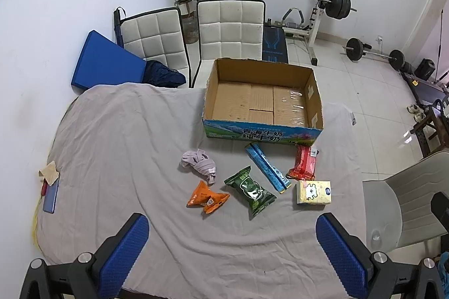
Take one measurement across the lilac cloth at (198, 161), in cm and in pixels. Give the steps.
Physical size ≈ 9.4 cm
Opposite edges: (185, 152), (215, 174)
Size in pixels = √((215 - 185)² + (174 - 152)²) = 37 px
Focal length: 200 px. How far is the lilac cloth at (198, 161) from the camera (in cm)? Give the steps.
Distance from the camera = focal length × physical size / size in pixels = 200 × 9.4 / 37 = 50.8 cm
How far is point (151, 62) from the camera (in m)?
0.98
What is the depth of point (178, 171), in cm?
49.0
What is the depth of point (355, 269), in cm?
6.4
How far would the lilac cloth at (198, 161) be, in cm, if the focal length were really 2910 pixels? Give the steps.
Distance from the camera = focal length × physical size / size in pixels = 2910 × 9.4 / 37 = 739.3 cm
